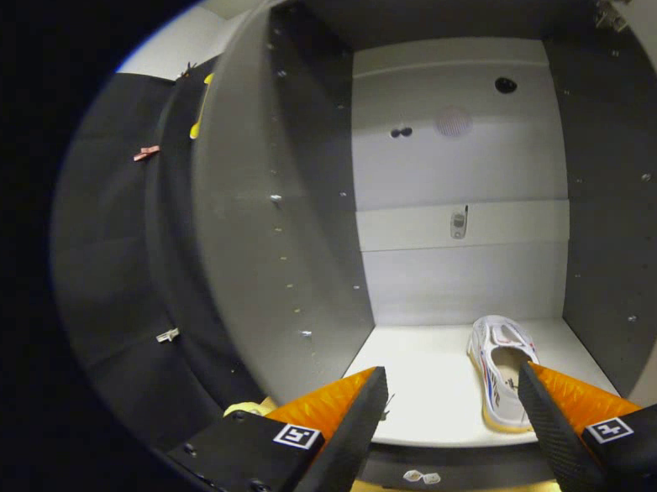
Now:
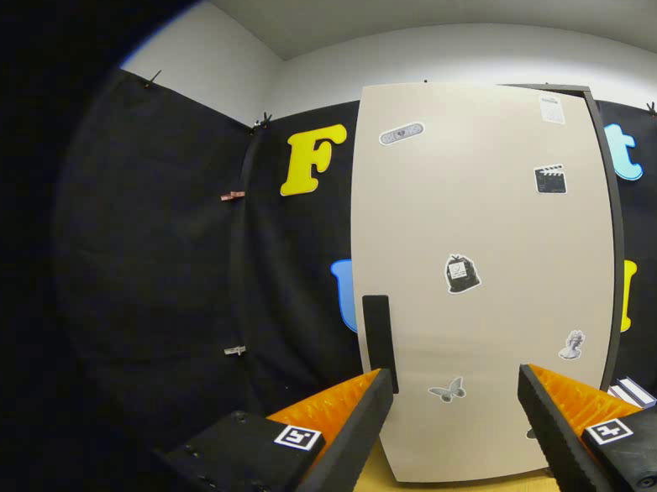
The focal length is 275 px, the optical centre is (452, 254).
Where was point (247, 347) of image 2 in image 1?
[180, 329]
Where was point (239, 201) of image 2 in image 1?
[152, 159]
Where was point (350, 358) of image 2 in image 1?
hidden
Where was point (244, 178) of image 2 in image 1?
[158, 132]
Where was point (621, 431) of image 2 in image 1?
on the gripper
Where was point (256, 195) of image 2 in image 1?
[169, 148]
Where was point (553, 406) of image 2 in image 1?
on the gripper
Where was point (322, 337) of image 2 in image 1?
hidden
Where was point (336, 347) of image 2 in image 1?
hidden
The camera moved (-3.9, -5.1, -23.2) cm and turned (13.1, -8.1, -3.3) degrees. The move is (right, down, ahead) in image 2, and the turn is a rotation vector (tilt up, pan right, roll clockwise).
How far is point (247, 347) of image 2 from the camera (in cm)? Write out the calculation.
Same point in image 1: (180, 329)
Lens distortion: too large to triangulate
Depth ~ 78.2 cm
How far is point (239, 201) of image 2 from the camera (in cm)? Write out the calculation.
Same point in image 1: (152, 159)
Lens distortion: too large to triangulate
Depth ~ 80.9 cm
